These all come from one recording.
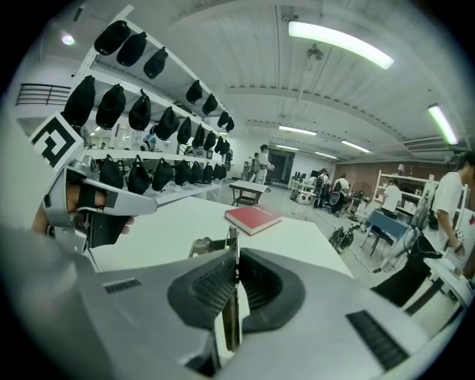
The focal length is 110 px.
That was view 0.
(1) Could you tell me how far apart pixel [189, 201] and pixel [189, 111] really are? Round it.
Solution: ~1.20 meters
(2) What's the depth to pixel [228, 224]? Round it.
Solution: ~0.46 meters
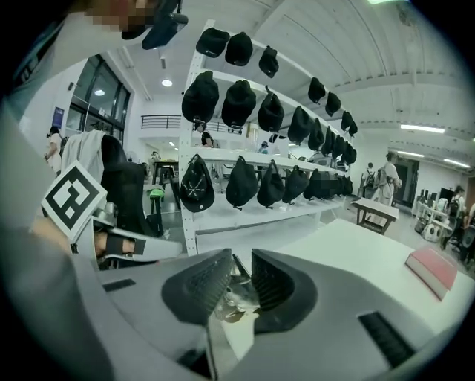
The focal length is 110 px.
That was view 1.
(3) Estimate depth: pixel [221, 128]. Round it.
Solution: ~5.61 meters
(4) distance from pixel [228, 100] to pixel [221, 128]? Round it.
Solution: ~6.19 meters
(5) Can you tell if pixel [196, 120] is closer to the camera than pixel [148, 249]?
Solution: no
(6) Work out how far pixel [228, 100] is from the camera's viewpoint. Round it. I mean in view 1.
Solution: ~0.41 meters
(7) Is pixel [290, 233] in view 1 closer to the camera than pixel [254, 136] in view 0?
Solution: yes
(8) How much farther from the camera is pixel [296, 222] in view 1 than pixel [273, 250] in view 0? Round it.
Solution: 1.40 meters
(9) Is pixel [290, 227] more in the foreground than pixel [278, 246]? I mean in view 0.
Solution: no
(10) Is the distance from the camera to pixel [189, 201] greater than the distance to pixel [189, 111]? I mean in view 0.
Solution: no
